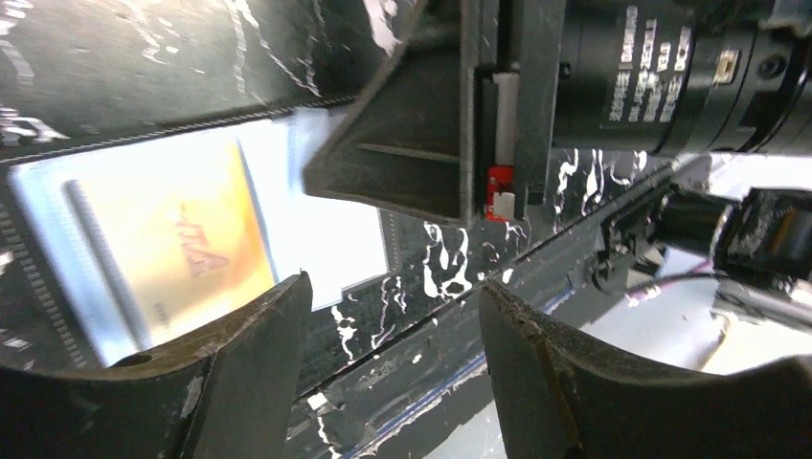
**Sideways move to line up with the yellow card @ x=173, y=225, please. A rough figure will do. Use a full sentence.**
The lateral move that lines the hand up with the yellow card @ x=173, y=225 is 9 cm to the left.

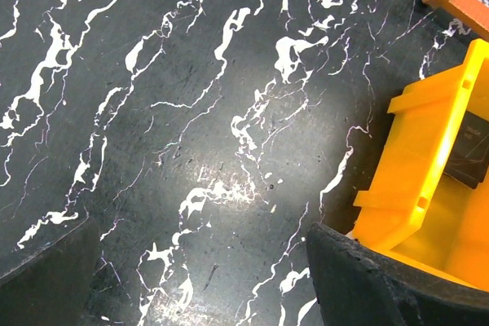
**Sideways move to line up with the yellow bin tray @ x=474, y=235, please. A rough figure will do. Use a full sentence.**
The lateral move that lines the hand up with the yellow bin tray @ x=474, y=235 is 24 cm to the right.

